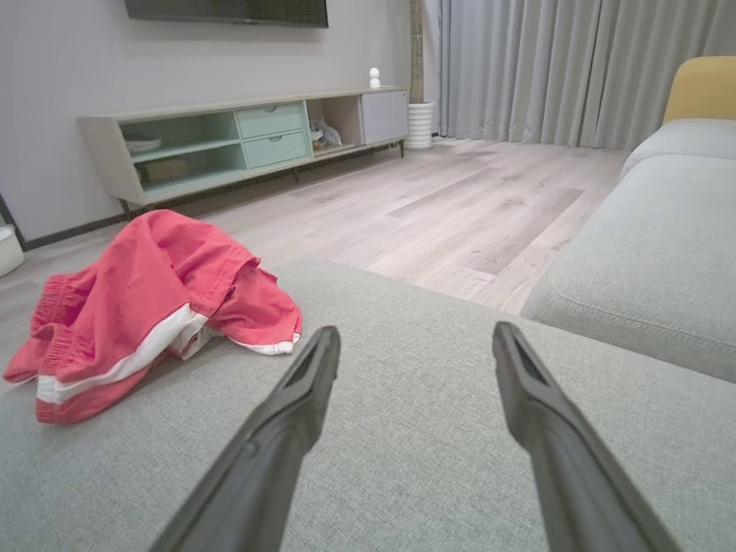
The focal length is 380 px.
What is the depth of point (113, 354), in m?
0.328
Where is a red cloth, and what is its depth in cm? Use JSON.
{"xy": [175, 278], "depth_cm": 35.5}
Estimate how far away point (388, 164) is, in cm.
292.2
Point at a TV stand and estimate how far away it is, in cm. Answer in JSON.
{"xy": [234, 140], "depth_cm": 196.6}
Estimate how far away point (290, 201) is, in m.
2.163
